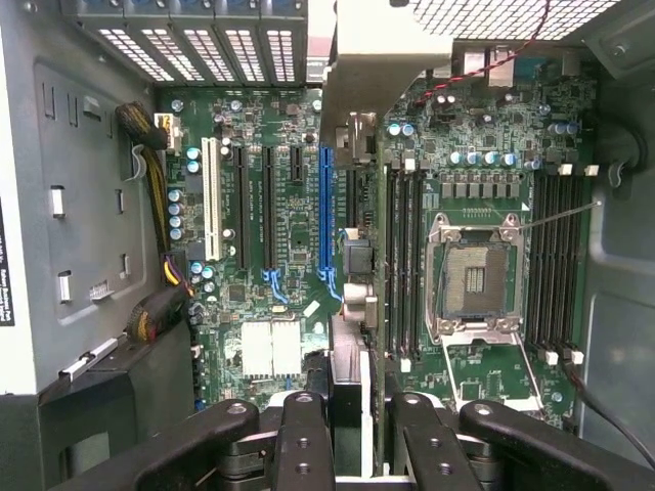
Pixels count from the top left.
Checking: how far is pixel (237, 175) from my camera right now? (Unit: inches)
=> 11.2
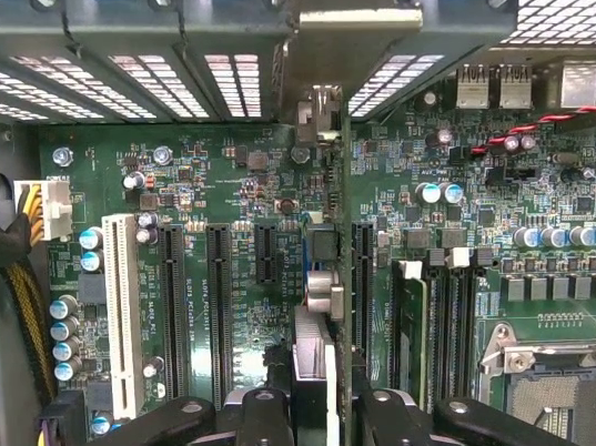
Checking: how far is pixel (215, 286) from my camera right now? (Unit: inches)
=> 7.4
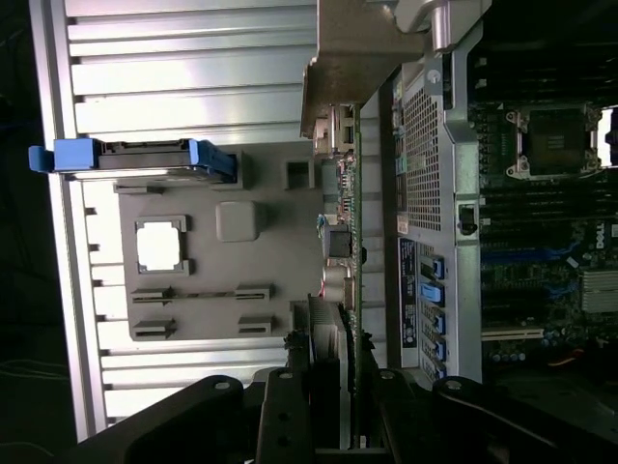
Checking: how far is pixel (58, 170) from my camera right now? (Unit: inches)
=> 9.9
